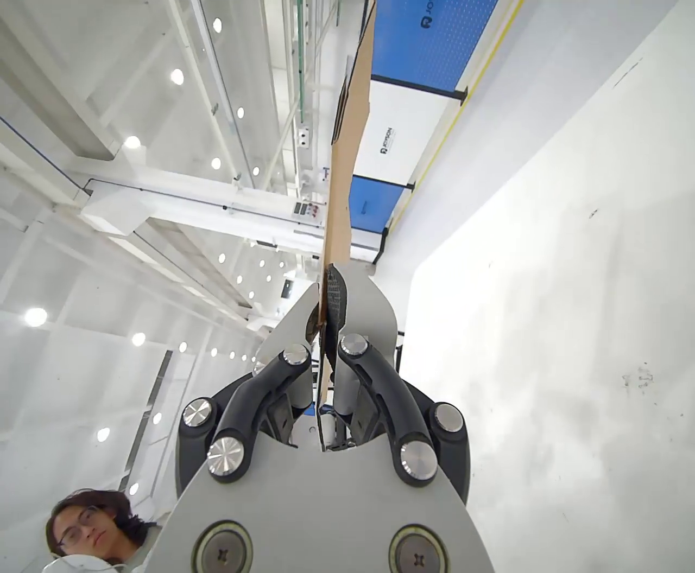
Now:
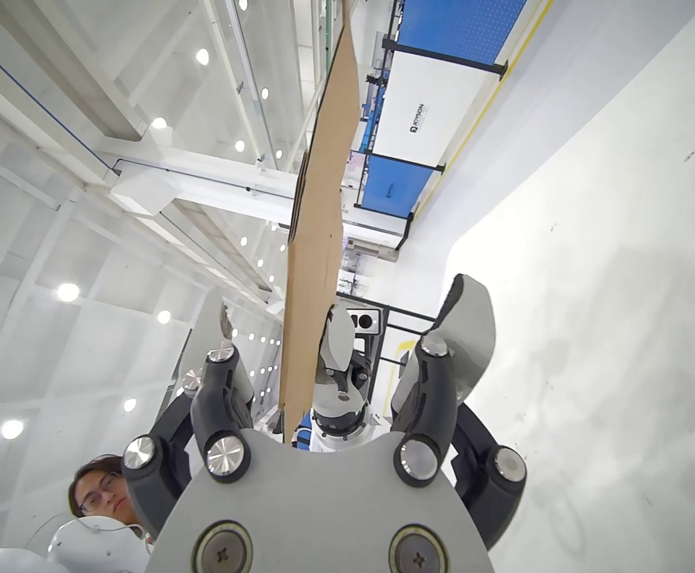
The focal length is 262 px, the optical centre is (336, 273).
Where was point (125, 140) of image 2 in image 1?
[97, 160]
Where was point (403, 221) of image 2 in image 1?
[378, 236]
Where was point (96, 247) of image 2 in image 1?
[65, 269]
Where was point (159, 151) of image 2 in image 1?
[132, 170]
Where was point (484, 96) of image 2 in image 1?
[447, 120]
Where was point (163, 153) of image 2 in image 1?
[136, 172]
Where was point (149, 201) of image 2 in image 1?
[122, 221]
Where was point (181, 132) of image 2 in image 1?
[155, 151]
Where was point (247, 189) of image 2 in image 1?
[224, 207]
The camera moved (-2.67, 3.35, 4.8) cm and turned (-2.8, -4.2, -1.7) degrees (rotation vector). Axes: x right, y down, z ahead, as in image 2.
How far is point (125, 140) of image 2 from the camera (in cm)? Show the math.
In image 1: (97, 160)
Lens distortion: too large to triangulate
Estimated depth ~ 294.6 cm
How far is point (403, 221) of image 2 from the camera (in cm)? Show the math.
In image 1: (378, 236)
Lens distortion: small
With the camera's turn undone = (378, 236) rotated by (2.8, 4.2, 1.7) degrees = (400, 224)
Parallax in x = 400 - 403 = -3 px, too small to triangulate
Estimated depth ~ 410.0 cm
